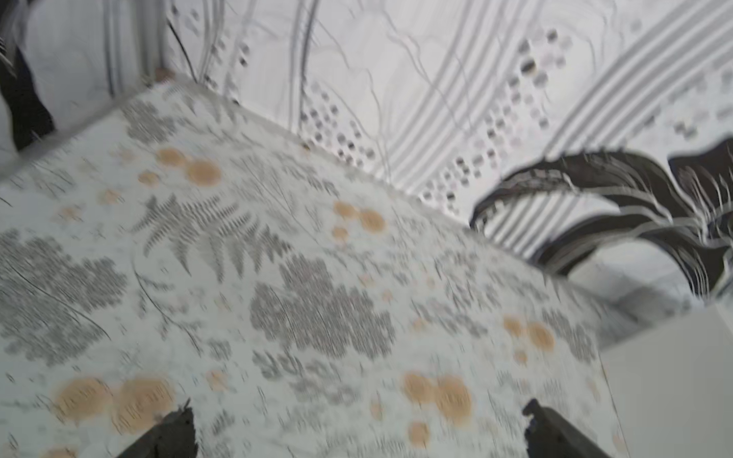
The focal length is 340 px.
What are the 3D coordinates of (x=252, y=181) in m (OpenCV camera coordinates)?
(-0.143, -0.055, 0.423)

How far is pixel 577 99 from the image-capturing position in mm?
427

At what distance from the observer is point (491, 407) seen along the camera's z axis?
0.369 metres

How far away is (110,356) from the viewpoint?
0.845 ft

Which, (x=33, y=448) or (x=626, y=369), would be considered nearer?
(x=33, y=448)

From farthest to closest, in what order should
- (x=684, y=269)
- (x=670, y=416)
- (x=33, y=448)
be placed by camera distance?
(x=684, y=269)
(x=670, y=416)
(x=33, y=448)

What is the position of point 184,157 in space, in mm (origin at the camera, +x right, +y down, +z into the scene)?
(-220, -80, 405)

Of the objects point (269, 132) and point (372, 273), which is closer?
point (372, 273)

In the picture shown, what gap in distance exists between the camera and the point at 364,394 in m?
0.321

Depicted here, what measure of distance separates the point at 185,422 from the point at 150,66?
55.4 cm

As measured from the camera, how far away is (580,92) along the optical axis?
422mm

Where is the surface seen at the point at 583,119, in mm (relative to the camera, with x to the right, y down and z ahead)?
(269, -128, 439)

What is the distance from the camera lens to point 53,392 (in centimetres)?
23.2

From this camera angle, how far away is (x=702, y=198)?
465 millimetres

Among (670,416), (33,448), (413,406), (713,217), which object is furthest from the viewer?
(713,217)

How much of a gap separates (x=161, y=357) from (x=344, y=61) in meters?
0.385

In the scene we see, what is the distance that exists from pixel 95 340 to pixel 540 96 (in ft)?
1.701

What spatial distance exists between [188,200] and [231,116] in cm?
16.7

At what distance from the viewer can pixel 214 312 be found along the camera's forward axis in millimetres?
310

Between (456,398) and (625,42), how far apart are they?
15.73 inches

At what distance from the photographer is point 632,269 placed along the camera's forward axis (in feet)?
1.814

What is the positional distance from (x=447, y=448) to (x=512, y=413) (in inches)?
3.77

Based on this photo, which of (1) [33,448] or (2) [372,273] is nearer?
(1) [33,448]
